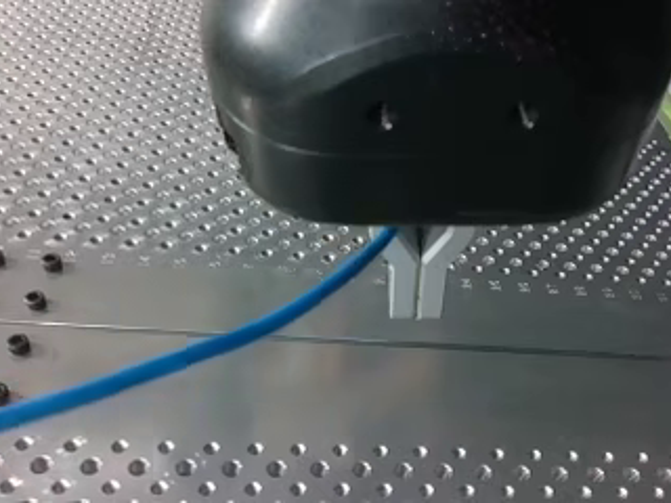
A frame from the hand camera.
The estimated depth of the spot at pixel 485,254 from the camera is 433 mm.
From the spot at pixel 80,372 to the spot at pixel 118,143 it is 207 mm.
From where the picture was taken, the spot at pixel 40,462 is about 281 mm away.
